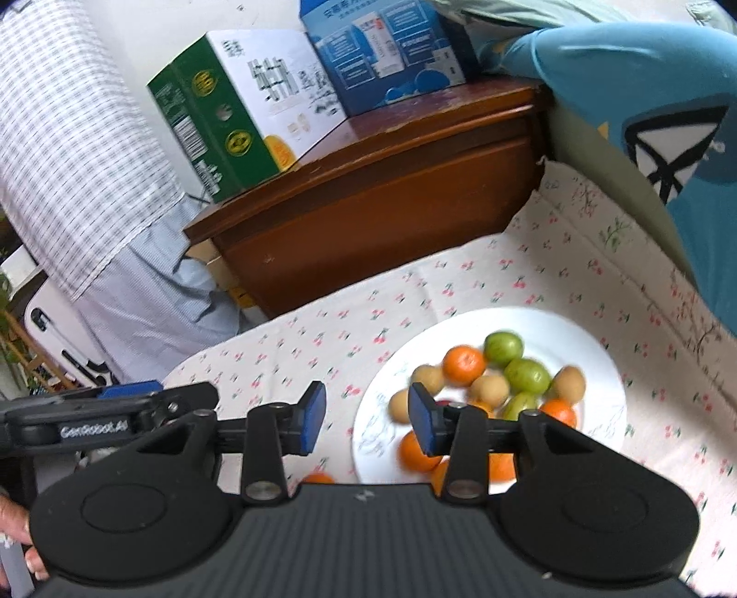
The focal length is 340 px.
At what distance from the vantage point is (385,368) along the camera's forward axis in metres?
0.30

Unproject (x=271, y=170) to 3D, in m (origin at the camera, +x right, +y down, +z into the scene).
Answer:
(-0.107, -0.160, 0.364)

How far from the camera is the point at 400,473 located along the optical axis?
22.4 centimetres

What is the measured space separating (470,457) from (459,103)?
35.1 centimetres

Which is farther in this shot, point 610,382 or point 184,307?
point 184,307

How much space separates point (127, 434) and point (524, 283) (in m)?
0.35

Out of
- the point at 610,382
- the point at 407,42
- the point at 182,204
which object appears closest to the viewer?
the point at 610,382

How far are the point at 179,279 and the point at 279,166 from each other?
0.38m

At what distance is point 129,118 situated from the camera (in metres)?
0.53

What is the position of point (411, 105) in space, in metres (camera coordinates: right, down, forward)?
(0.066, -0.283, 0.414)

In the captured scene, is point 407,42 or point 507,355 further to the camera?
point 407,42

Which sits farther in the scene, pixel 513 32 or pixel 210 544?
pixel 513 32

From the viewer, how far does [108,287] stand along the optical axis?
1.818ft

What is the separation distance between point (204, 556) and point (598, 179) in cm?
34.8

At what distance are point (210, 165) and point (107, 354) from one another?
56.9cm

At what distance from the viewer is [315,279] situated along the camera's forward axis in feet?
1.57

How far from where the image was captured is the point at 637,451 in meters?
0.16

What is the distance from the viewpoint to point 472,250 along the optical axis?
1.250 feet

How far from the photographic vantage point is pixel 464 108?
297mm

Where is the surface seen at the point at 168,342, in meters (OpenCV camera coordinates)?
(-0.416, 0.072, 0.643)

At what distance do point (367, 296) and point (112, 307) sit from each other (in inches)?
21.72

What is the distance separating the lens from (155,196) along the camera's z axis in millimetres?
593

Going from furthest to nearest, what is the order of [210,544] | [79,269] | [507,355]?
[79,269] → [507,355] → [210,544]
